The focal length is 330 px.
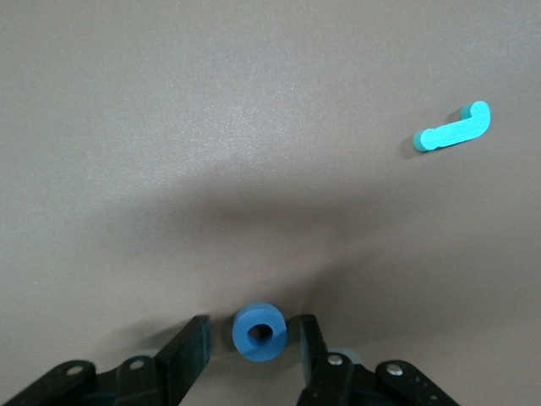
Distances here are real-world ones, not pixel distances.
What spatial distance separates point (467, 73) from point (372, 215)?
0.249 feet

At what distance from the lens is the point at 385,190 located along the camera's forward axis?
14.8 centimetres

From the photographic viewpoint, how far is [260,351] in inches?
5.76

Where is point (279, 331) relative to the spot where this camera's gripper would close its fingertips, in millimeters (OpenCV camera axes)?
(13, -7, -18)

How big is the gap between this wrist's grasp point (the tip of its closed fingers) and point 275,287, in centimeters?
3.1

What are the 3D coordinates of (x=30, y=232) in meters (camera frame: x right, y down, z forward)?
(-0.106, 0.011, 0.142)

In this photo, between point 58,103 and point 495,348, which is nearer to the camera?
point 58,103

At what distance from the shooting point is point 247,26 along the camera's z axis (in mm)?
138

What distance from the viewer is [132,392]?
3.63 inches

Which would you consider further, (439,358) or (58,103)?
(439,358)

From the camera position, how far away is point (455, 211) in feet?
0.495

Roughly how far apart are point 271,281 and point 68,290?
91 mm

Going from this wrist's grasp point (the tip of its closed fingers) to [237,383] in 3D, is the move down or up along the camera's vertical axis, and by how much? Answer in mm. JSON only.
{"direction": "down", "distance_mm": 22}

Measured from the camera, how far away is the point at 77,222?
143 mm

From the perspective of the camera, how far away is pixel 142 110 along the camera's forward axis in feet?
0.457

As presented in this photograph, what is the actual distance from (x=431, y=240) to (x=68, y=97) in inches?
6.79

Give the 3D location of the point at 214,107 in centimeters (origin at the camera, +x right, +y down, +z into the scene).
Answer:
(-2.5, -4.2, 14.1)

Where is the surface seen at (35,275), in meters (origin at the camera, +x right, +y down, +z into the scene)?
(-0.106, 0.030, 0.144)

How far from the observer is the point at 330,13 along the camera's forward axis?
139mm

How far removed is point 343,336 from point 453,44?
141 mm

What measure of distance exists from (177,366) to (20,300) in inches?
3.26

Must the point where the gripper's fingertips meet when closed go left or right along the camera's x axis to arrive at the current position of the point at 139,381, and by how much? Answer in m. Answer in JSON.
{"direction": "left", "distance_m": 0.031}

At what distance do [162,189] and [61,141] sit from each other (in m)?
0.047

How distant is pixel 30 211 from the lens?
14.1cm
